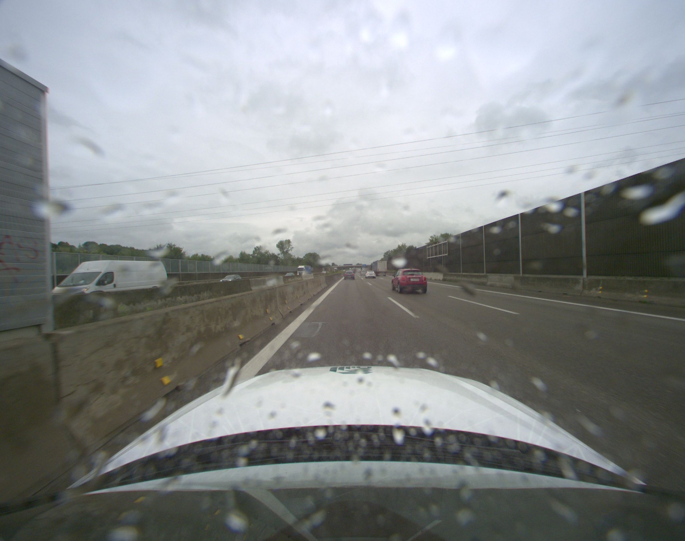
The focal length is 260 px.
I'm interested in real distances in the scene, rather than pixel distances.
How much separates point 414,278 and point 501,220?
1586cm

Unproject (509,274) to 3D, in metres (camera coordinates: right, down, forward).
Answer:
(15.25, 0.51, 24.03)

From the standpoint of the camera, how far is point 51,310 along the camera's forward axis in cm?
441

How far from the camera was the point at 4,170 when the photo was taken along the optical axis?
388 cm

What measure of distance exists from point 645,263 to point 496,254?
1308 centimetres

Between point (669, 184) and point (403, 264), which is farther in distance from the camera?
point (403, 264)

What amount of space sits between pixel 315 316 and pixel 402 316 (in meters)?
2.77

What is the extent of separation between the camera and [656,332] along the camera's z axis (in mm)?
5855

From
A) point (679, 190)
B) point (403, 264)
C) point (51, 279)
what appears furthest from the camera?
point (403, 264)

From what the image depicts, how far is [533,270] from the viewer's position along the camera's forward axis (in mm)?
20744

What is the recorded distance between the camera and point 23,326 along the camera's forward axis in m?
4.06

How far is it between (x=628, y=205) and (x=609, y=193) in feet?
4.35

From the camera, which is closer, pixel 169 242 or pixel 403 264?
pixel 169 242

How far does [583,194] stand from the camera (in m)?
16.2

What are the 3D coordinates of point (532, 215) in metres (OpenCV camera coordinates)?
(14.92, -4.23, 20.63)

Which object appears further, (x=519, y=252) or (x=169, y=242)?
(x=169, y=242)

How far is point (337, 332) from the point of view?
6115 millimetres

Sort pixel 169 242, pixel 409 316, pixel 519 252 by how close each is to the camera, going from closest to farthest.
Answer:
pixel 409 316 < pixel 519 252 < pixel 169 242

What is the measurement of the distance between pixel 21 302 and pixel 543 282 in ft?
74.9

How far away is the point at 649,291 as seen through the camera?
11.2m

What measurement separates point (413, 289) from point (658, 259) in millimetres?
11508

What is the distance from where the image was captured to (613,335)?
18.5 feet

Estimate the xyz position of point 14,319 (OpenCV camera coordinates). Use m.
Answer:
(-5.08, 0.76, 3.91)
